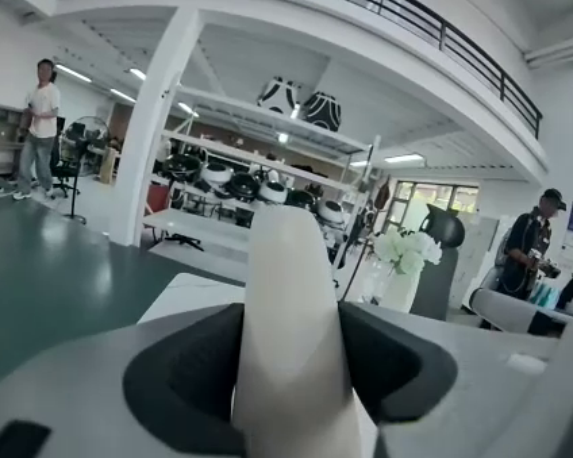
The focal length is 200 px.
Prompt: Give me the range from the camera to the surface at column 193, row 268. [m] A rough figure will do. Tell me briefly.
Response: 1.8 meters.

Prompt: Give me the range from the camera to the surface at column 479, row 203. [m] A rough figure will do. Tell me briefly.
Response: 3.1 meters.

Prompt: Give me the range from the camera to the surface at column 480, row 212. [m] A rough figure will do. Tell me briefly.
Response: 3.0 meters.

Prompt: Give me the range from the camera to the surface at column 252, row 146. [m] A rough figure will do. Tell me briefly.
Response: 6.4 meters.

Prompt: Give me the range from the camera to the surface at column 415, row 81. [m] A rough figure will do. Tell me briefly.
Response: 1.4 meters.

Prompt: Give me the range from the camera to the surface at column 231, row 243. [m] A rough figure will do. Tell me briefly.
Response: 1.9 meters.

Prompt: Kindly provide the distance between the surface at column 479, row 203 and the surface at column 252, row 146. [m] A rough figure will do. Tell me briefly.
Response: My estimate is 6.4 meters.

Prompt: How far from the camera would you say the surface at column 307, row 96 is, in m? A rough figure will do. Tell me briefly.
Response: That's 3.1 meters.

